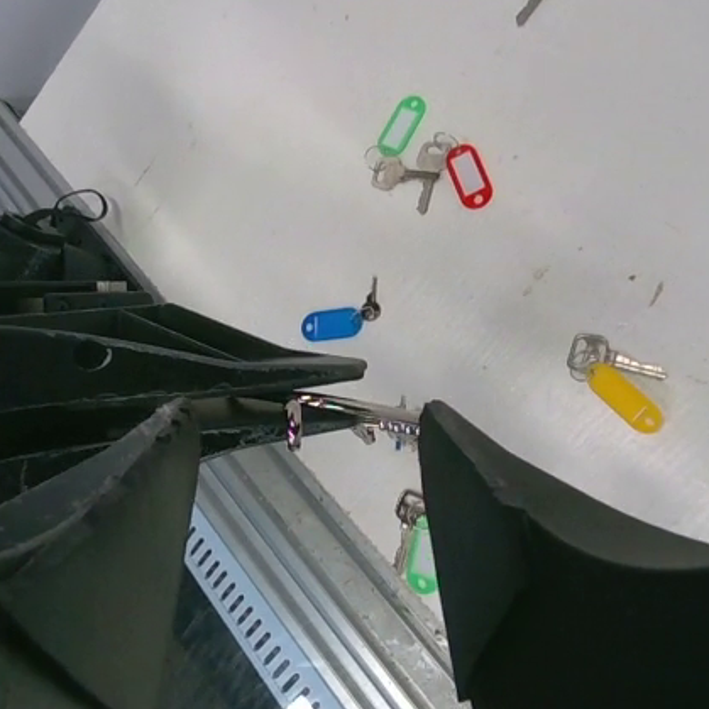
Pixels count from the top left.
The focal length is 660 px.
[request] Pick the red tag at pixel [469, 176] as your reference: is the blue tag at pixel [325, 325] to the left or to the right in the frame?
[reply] left
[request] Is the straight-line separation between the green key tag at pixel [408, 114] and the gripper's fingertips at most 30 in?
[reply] yes
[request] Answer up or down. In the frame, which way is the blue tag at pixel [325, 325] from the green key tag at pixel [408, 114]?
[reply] down
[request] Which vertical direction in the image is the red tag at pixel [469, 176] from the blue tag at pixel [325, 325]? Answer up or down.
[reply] up
